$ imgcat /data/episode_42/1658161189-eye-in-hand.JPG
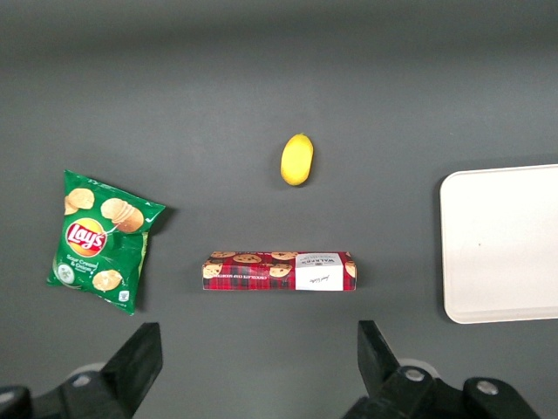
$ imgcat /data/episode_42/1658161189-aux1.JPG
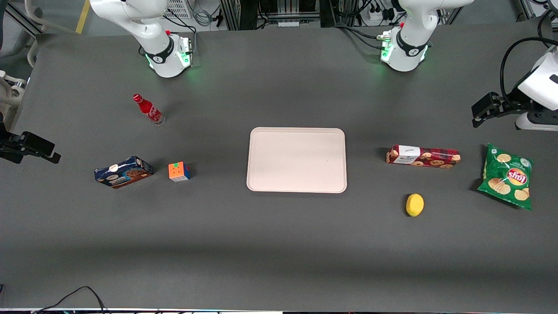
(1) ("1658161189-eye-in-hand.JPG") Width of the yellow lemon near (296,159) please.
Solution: 5.1 cm.
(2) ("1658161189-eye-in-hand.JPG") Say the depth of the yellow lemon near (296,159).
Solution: 53.4 cm.
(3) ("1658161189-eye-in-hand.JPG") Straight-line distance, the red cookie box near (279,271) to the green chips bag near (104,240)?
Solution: 28.8 cm.
